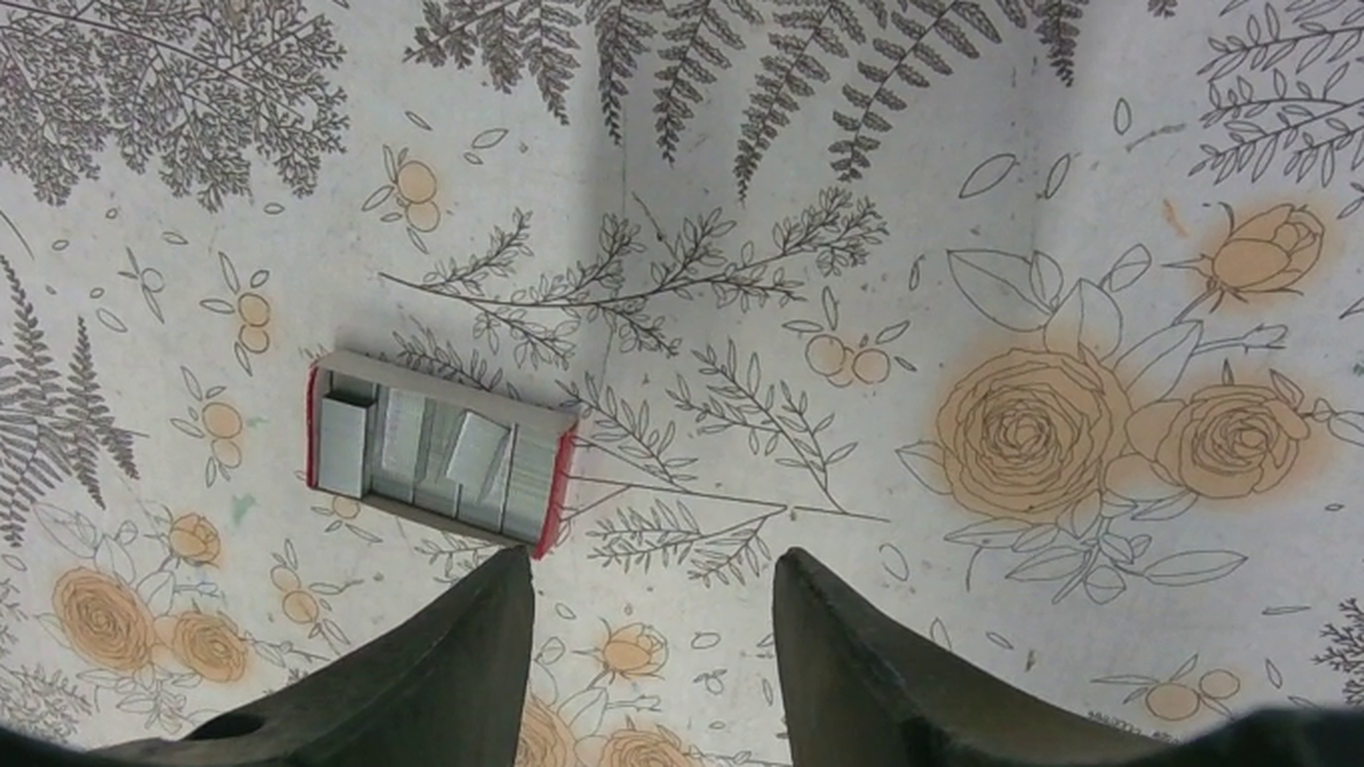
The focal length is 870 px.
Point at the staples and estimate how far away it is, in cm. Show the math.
Location: (439, 453)
Edges: (307, 415), (564, 486)
Apparent size = sqrt((564 - 307)**2 + (486 - 415)**2) = 267 px
True size ~ 7.0 cm
Distance = focal length * true size / apparent size = 870 * 7.0 / 267 = 22.8 cm
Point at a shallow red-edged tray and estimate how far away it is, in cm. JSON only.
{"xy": [315, 433], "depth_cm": 22.4}
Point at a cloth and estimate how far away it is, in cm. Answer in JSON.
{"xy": [1000, 169], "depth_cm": 17.6}
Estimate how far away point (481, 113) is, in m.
0.197
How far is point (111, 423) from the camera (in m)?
0.256
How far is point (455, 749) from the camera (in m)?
0.094
